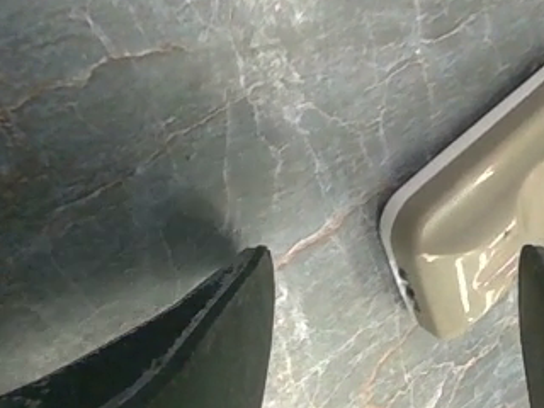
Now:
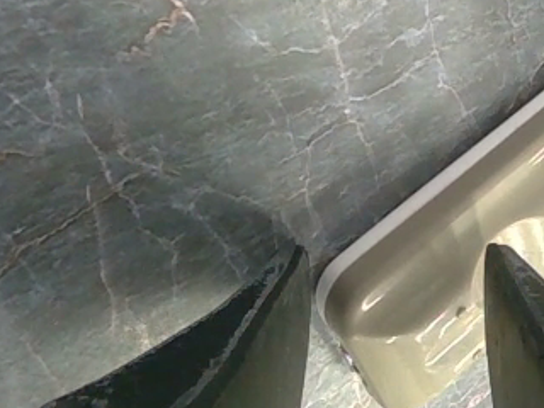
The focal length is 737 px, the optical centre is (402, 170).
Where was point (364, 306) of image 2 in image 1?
[429, 223]
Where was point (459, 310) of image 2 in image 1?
[502, 235]
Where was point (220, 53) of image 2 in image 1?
out of view
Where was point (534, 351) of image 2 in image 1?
on the gripper
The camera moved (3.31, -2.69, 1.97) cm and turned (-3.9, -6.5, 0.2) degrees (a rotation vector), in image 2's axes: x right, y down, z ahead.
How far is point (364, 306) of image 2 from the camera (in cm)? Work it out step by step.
Same point in image 1: (429, 223)
Lens distortion: small
Corrected for the turn = (429, 223) rotated by (3.9, 6.5, -0.2) degrees = (513, 173)
Disparity in x = 513 - 364 = 149 px
Pixels from centre = 513 - 402 = 111 px
Depth = (focal length * move right - pixels from centre * move ahead) / disparity = (737 * 3.31 - 111 * 1.97) / 149 = (2439.47 - 218.67) / 149 = 2220.8 / 149 = 14.9 cm
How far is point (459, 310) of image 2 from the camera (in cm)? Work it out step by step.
Same point in image 1: (502, 235)
Lens distortion: small
Corrected for the turn = (502, 235) rotated by (3.9, 6.5, -0.2) degrees = (588, 185)
Disparity in x = 588 - 459 = 129 px
Pixels from centre = 588 - 402 = 186 px
Depth = (focal length * move right - pixels from centre * move ahead) / disparity = (737 * 3.31 - 186 * 1.97) / 129 = (2439.47 - 366.42) / 129 = 2073.05 / 129 = 16.1 cm
